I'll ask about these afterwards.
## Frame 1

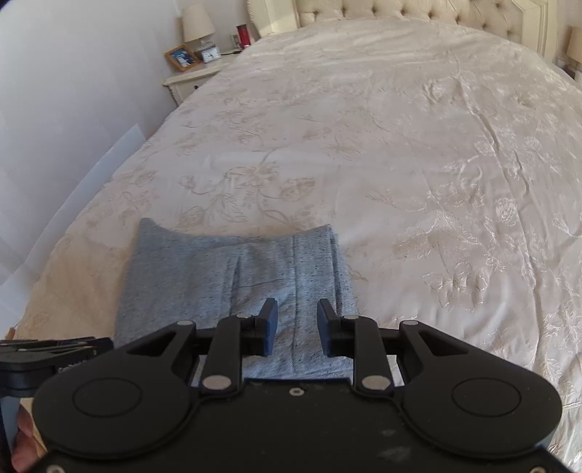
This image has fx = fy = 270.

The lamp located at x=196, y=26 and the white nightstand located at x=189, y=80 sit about 368 millimeters from each other.
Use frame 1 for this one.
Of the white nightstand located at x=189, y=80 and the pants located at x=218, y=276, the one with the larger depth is the white nightstand.
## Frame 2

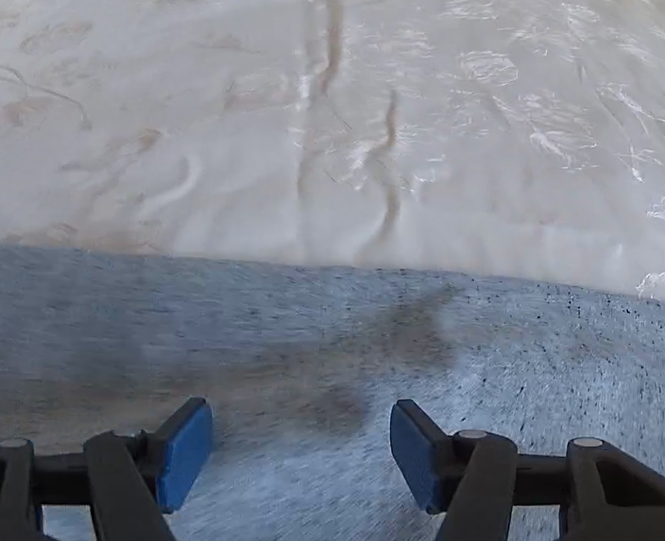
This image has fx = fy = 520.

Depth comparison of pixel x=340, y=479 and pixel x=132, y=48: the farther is pixel x=132, y=48.
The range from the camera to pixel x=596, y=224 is 278 millimeters.
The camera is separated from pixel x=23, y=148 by 250 millimeters.
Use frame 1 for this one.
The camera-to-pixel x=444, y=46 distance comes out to 800 millimeters.
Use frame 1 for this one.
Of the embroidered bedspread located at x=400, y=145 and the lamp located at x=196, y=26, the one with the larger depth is the lamp.
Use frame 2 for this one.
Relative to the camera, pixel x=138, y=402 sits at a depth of 163 millimeters.
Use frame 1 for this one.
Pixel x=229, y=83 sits 810 millimeters from the camera.
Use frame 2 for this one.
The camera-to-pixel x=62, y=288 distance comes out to 186 millimeters.
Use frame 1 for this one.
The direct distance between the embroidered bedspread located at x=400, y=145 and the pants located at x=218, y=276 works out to 384 millimeters.
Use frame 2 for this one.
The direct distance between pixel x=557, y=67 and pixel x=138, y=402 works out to 407 millimeters.
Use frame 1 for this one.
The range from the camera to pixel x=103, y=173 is 1049 millimeters.
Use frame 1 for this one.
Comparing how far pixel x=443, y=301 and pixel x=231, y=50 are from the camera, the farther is pixel x=231, y=50.
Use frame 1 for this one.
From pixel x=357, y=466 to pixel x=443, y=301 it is 293 millimeters.
